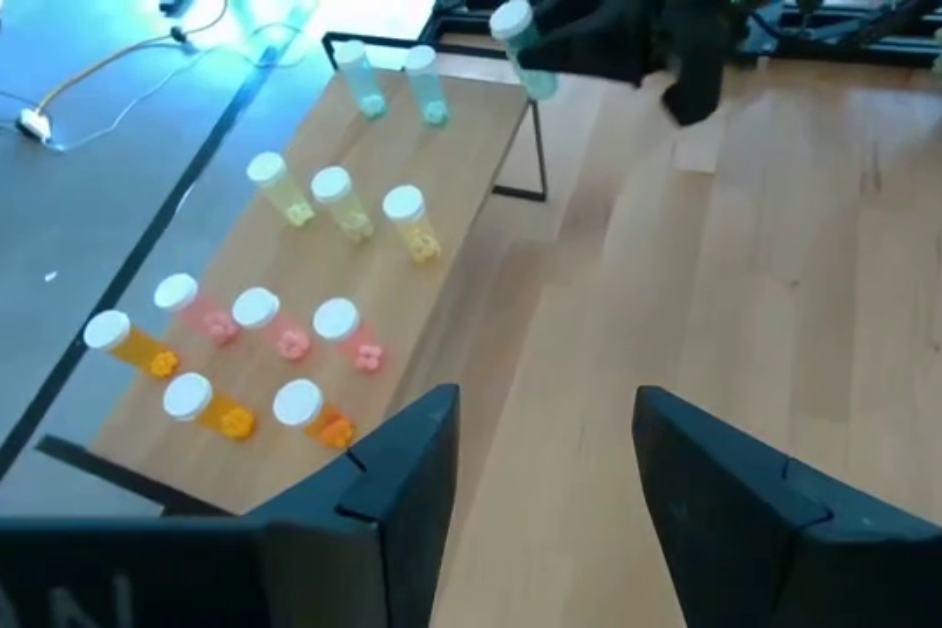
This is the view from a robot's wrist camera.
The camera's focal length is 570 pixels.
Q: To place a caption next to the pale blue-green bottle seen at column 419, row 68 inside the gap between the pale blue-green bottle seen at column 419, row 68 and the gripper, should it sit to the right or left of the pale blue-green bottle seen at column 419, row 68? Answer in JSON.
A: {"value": "right"}
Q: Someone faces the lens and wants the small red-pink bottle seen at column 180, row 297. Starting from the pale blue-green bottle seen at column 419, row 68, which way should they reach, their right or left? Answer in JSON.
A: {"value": "right"}
